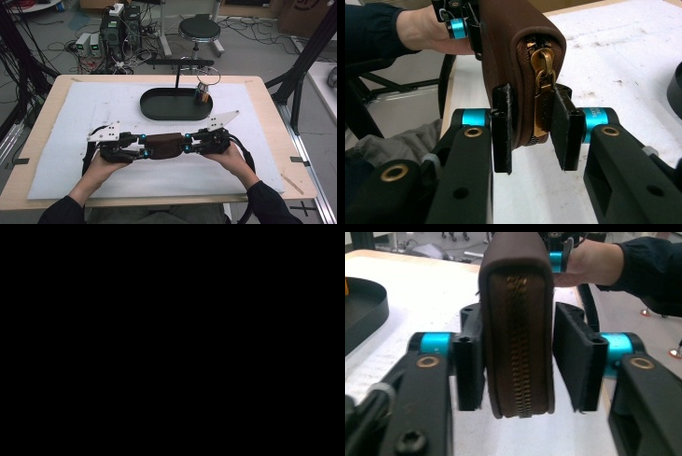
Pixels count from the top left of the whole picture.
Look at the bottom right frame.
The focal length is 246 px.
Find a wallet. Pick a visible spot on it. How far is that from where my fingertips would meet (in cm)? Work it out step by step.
Where the fingertips would meet: at (519, 337), depth ≈ 11.4 cm
Wallet: at (519, 298), depth ≈ 7.9 cm
Ahead = object depth − fingertip depth = 7.9 − 11.4 = -3.5 cm
Right of the fingertips ≈ -0.3 cm
Down from the fingertips ≈ -1.5 cm
Total distance = √(ahead² + right² + down²) = √((-3.5)² + (-0.3)² + (-1.5)²) = 3.8 cm
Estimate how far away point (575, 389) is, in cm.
8.7
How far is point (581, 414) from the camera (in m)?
0.236
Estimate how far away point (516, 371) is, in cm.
8.9
